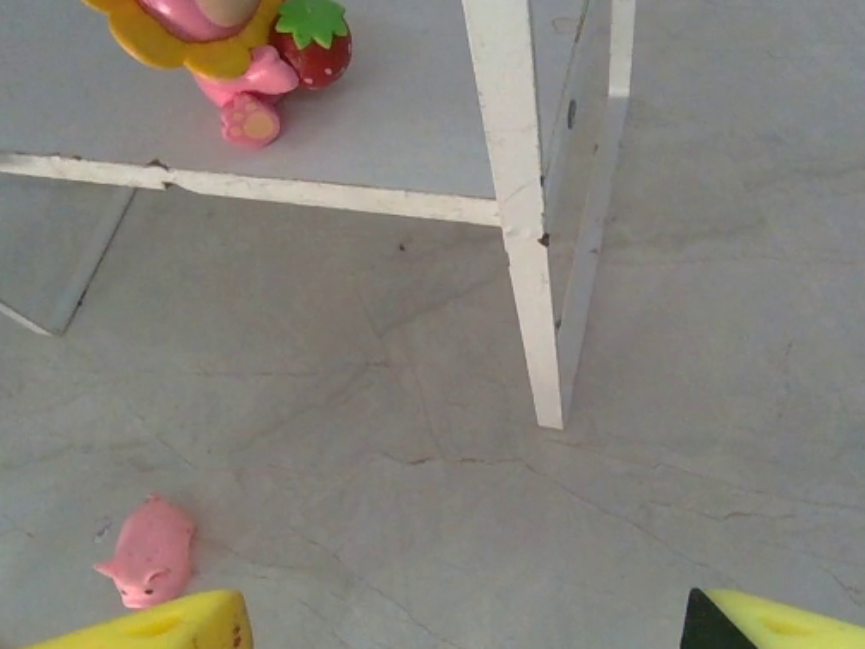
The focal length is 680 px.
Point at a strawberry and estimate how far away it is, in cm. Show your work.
Location: (311, 35)
Edges: (286, 57), (342, 16)
Apparent span = √((342 - 286)² + (57 - 16)²) = 69 px
True span ≈ 1.8 cm
Distance from the camera = focal length × true span / apparent span = 680 × 1.8 / 69 = 17.7 cm
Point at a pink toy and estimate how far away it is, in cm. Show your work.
Location: (150, 565)
Edges: (118, 534), (187, 581)
Apparent span = √((187 - 118)² + (581 - 534)²) = 83 px
True span ≈ 3.7 cm
Distance from the camera = focal length × true span / apparent span = 680 × 3.7 / 83 = 30.3 cm
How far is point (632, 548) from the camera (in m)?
0.284
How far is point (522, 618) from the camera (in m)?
0.280
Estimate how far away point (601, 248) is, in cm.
34.6
